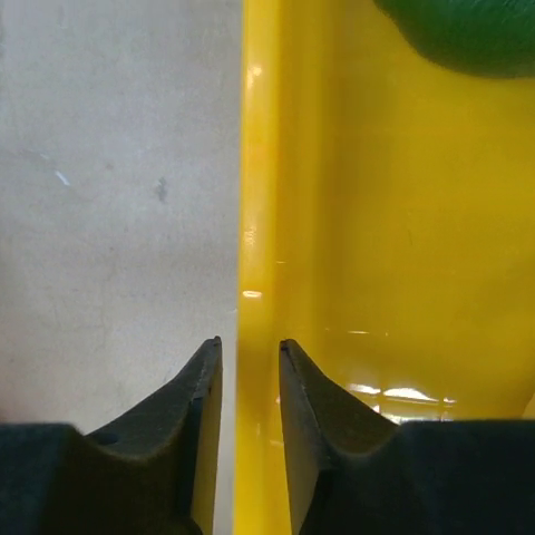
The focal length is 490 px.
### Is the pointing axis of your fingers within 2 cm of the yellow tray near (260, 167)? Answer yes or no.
no

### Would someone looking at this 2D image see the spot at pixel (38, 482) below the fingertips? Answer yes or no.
Yes.

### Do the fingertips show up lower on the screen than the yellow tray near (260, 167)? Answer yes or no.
Yes.

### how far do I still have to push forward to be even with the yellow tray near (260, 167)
About 39 mm, forward only.

